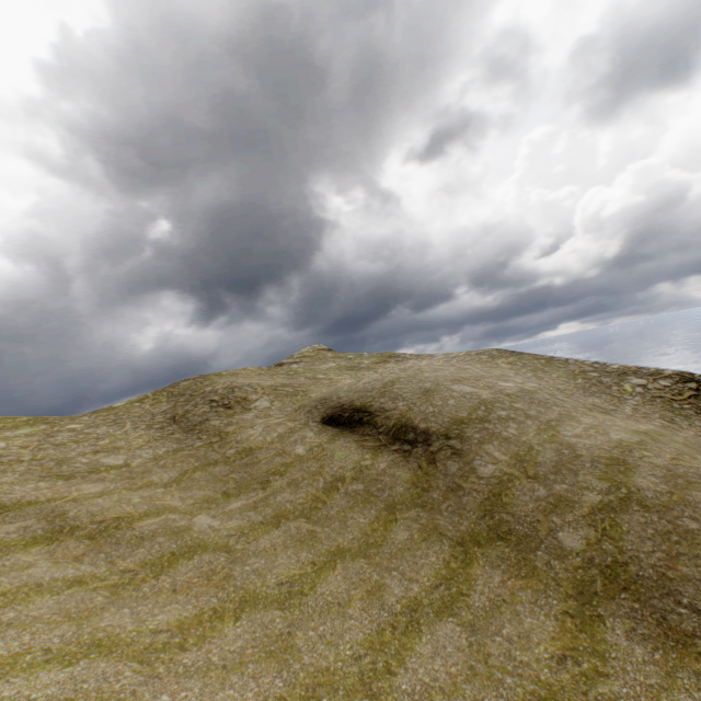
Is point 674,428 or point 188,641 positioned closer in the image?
point 188,641

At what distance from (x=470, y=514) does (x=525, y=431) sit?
6.18 m

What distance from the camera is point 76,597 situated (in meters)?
8.63

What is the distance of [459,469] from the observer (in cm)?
1427

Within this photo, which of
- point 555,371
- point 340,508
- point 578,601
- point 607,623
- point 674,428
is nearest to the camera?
point 607,623

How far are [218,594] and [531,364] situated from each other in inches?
1270

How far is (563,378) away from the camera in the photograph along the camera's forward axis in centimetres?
2997

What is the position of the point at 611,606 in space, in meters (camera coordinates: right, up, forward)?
(6.31, -6.18, 8.47)

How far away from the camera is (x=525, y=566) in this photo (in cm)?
993

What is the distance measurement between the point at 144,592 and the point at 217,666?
342 centimetres

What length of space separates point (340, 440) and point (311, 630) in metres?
10.6

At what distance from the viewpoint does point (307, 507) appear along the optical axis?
45.5ft

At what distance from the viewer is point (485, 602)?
30.0ft

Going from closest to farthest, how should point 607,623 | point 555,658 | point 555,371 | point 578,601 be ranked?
1. point 555,658
2. point 607,623
3. point 578,601
4. point 555,371

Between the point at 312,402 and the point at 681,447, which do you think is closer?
the point at 681,447

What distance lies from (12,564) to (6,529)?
2.51 m

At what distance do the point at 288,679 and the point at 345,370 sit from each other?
34.9 metres

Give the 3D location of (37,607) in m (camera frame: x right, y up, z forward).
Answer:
(-7.19, -5.91, 8.06)

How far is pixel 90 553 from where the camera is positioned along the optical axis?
34.8ft

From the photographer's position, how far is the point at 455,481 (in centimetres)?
1375

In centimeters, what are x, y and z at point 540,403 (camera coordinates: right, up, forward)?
(1101, -308, 2031)

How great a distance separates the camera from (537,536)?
10.7 m
